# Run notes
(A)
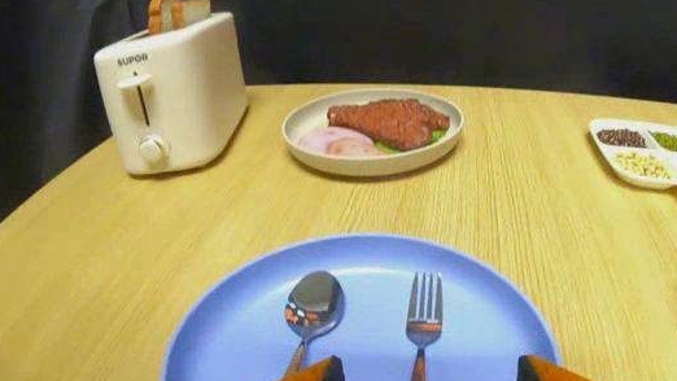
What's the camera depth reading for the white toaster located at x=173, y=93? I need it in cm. 38.7 cm
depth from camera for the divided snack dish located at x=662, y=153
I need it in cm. 34.9 cm
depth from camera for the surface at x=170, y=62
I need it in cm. 36.9 cm
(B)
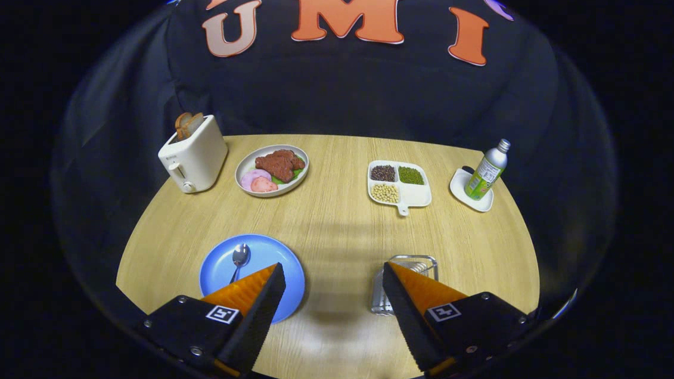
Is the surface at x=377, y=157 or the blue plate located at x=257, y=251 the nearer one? the blue plate located at x=257, y=251
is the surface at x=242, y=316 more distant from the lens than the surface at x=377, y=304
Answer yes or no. no
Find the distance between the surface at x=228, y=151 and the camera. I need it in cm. 58.9 cm
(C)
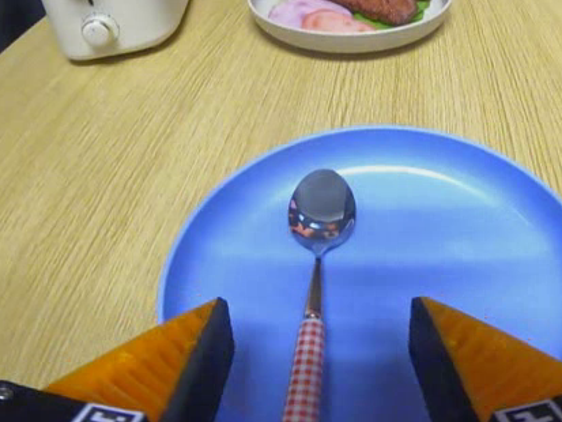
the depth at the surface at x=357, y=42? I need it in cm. 31.8 cm
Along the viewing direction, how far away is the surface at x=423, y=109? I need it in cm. 29.3 cm
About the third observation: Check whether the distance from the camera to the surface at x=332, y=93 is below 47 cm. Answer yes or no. yes
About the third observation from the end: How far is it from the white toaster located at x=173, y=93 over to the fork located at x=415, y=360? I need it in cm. 34.4 cm
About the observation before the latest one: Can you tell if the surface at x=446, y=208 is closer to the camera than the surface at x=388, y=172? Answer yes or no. yes
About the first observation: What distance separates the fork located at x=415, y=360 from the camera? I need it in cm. 20.8 cm
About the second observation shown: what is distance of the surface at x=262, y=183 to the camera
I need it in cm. 45.1 cm
